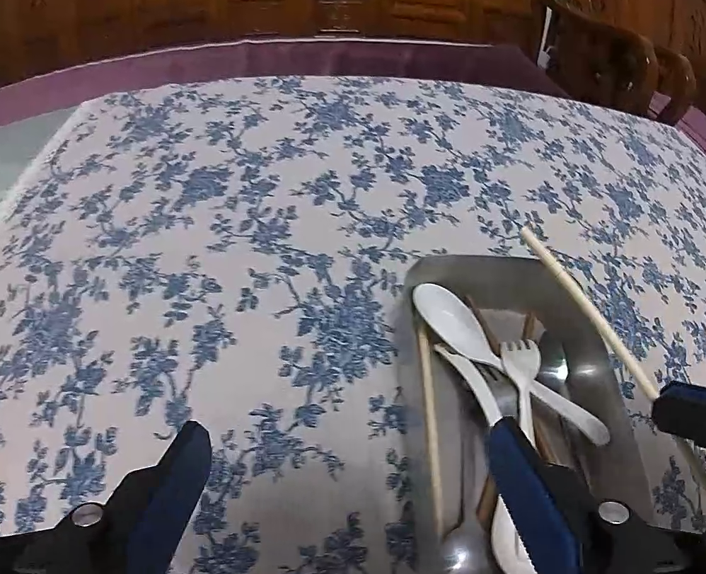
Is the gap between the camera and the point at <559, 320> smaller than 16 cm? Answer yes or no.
no
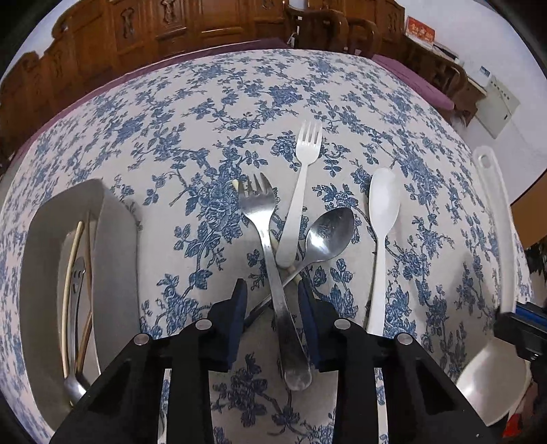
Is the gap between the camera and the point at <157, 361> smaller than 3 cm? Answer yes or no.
no
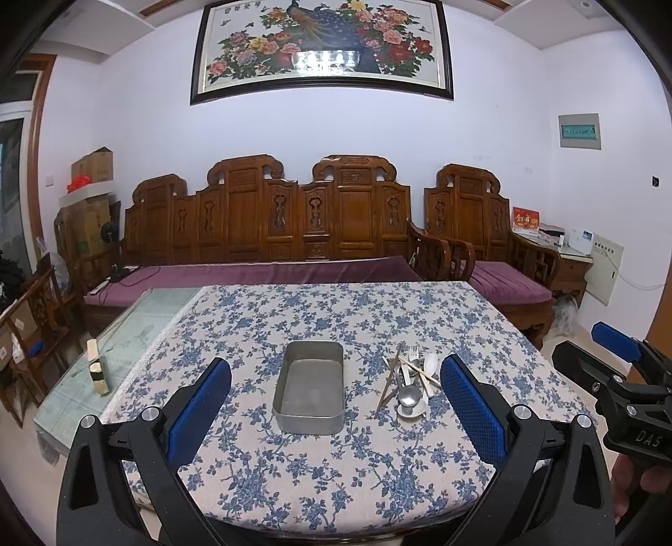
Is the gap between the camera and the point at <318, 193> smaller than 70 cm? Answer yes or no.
no
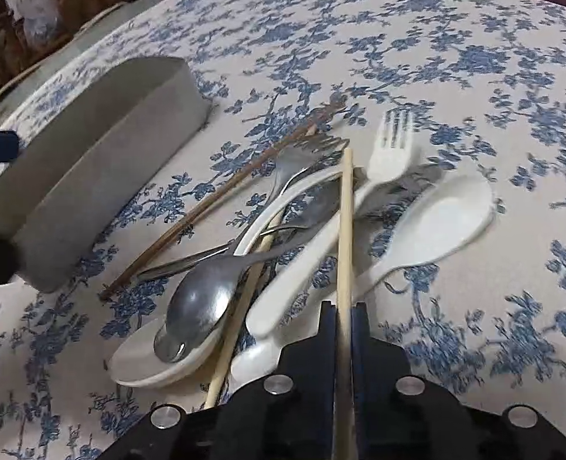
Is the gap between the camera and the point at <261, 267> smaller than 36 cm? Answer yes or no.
yes
